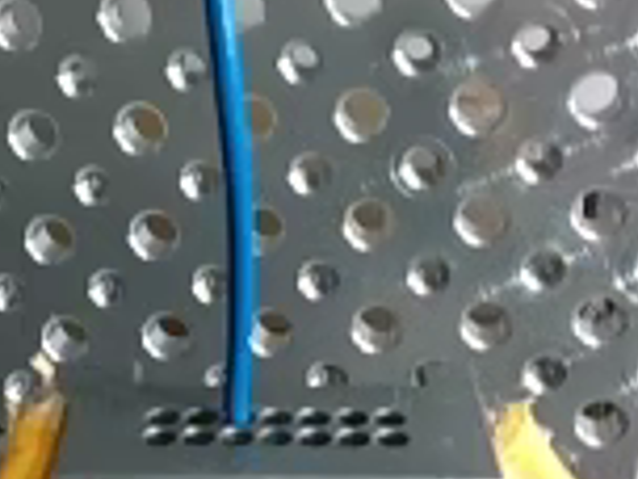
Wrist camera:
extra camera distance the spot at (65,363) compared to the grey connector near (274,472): 0.128 m
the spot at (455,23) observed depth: 0.216 m
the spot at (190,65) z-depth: 0.223 m
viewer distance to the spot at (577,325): 0.232 m
